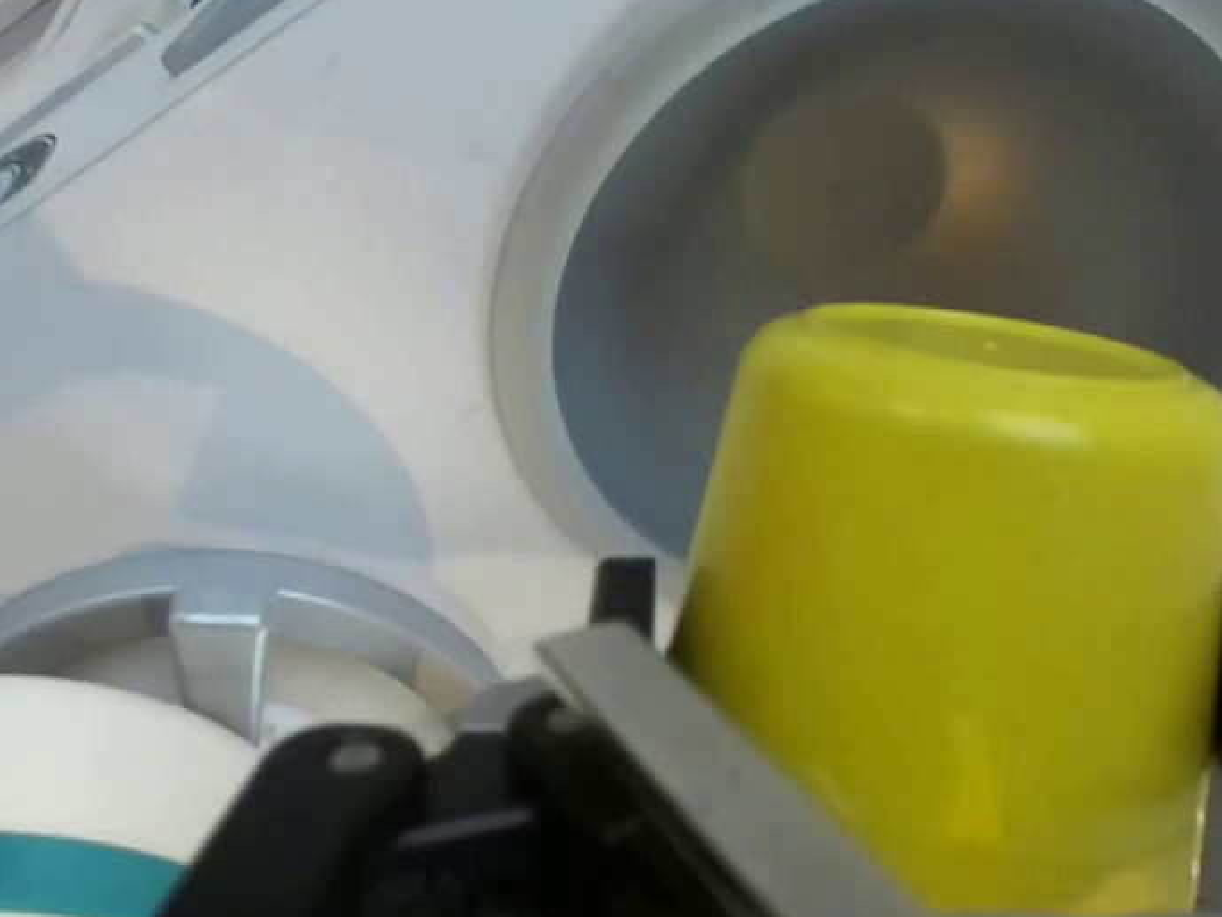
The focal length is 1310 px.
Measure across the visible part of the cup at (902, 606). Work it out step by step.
Real size ≈ 5.5 cm
Edges: (685, 583), (1221, 641)
Size in pixels = √((1221 − 685)² + (641 − 583)²) = 539 px
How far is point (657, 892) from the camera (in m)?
0.09
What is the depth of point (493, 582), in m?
0.28
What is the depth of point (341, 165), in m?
0.21
